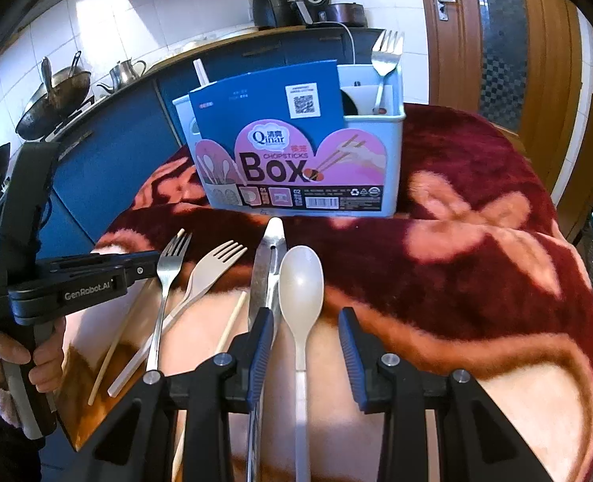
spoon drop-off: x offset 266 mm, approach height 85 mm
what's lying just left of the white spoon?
a metal knife
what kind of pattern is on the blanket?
large floral shapes
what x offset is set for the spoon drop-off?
The x offset for the spoon drop-off is 266 mm.
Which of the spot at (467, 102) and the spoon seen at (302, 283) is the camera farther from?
The spot at (467, 102).
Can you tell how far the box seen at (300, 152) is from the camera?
0.164 m.
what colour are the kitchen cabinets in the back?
blue
